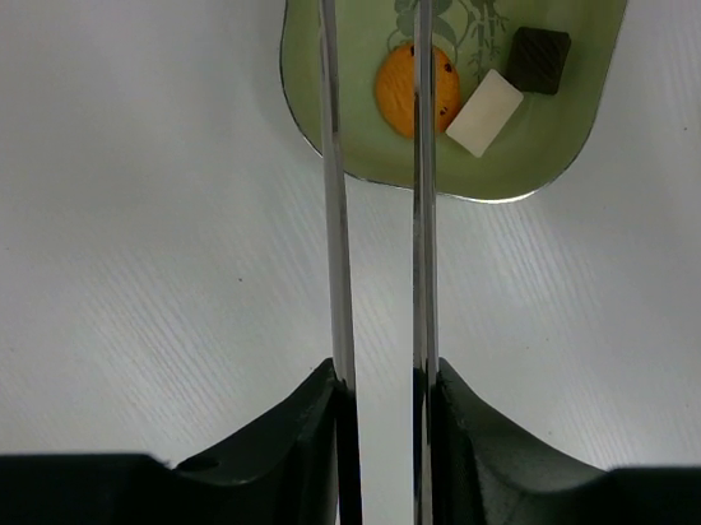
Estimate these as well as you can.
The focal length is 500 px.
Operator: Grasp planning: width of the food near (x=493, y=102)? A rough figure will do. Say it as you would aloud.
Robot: Twenty-one millimetres.
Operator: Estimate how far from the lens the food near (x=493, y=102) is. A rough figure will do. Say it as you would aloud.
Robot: Two hundred thirty-five millimetres.
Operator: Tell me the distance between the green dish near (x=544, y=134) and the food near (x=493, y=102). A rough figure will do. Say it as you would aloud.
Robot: Thirty millimetres.
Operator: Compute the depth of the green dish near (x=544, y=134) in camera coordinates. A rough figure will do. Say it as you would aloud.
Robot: Two hundred forty-one millimetres.
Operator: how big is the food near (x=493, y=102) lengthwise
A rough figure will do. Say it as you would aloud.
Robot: Thirty-five millimetres.
